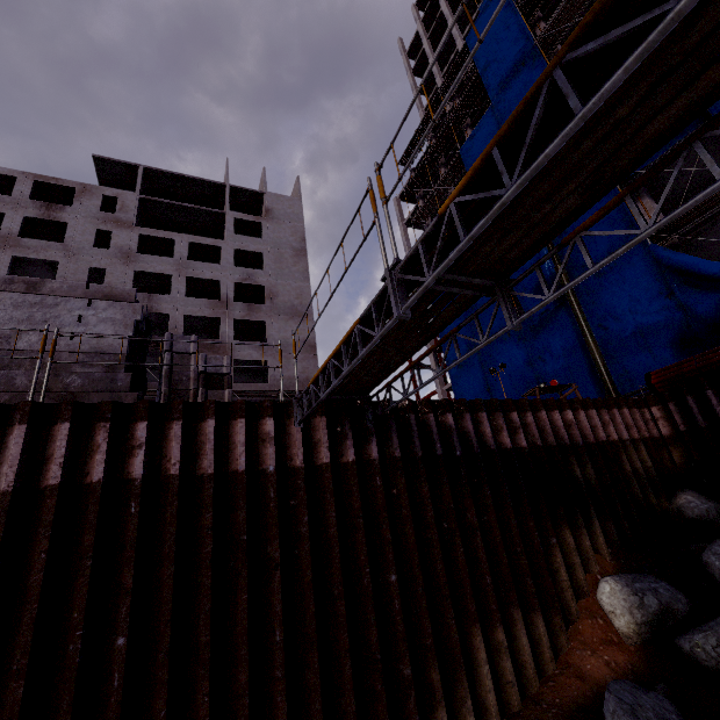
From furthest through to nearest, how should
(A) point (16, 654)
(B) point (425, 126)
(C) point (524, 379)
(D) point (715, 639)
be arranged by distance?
1. (B) point (425, 126)
2. (C) point (524, 379)
3. (D) point (715, 639)
4. (A) point (16, 654)

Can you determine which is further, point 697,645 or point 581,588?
point 581,588

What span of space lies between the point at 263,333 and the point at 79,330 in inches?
1234

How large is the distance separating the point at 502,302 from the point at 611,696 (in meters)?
5.42

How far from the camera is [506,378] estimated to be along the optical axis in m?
24.7

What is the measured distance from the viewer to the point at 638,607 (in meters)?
6.82

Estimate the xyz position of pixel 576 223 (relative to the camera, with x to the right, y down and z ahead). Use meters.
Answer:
(12.06, -7.58, 20.47)

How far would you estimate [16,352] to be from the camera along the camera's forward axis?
20.7ft

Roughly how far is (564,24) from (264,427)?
3108cm

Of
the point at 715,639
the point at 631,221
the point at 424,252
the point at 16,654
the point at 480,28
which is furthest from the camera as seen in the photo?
the point at 480,28

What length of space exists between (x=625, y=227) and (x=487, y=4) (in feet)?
74.7

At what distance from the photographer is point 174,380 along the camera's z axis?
22.6ft

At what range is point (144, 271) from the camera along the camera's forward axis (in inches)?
1265

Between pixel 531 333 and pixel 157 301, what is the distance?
95.7 ft

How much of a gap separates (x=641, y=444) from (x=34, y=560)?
13.6m

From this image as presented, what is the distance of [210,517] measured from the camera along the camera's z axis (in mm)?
5783

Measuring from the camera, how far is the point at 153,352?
29641mm

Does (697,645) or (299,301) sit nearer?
(697,645)

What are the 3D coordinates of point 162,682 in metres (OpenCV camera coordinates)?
(-2.53, 4.14, 4.82)

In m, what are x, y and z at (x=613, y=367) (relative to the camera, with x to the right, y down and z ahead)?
(12.66, 0.37, 18.37)

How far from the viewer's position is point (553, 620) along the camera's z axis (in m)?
7.36

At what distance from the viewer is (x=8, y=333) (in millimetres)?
6366

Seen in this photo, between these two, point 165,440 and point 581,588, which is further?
point 581,588
